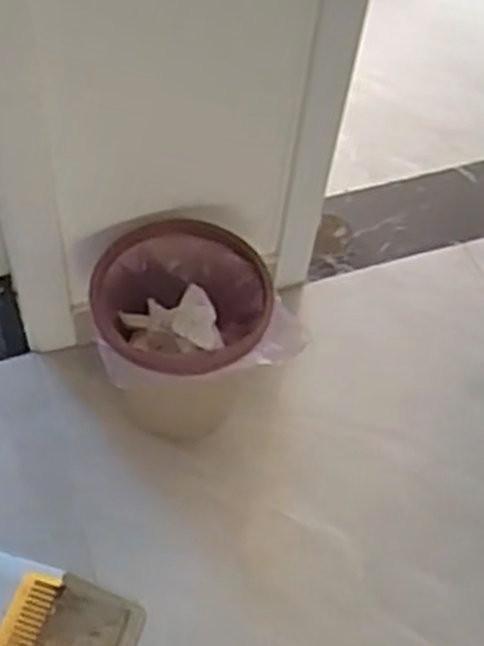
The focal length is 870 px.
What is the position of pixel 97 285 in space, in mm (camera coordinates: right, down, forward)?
(-199, -51, 1189)

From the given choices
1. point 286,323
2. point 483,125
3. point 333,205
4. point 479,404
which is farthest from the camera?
point 483,125

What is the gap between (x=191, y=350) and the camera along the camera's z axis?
1212mm

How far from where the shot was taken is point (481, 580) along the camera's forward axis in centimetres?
131.1

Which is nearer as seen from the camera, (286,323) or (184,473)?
(286,323)

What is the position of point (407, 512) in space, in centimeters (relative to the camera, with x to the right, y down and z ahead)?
(25.3, 29.1, 135.7)

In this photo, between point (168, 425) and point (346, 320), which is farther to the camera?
point (346, 320)

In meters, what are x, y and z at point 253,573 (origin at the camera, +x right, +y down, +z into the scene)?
(0.016, 0.363, 1.270)

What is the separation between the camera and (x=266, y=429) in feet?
4.524

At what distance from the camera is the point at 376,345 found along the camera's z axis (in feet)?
4.948

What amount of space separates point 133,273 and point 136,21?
0.353 metres

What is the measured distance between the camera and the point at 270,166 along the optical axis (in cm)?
141.8

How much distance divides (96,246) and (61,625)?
1.764 ft

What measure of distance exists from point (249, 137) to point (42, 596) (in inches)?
29.87

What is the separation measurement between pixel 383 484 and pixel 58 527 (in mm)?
504

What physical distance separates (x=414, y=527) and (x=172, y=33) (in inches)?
32.09

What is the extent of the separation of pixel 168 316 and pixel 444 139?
0.907 m

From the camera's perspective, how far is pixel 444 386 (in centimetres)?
150.3

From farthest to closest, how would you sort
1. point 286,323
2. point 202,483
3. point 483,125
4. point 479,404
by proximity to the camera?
point 483,125, point 479,404, point 202,483, point 286,323

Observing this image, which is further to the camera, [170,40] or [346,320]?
[346,320]

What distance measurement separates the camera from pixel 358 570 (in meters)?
1.280

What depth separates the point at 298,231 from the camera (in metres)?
1.463

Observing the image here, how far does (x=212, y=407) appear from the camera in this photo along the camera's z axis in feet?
4.548
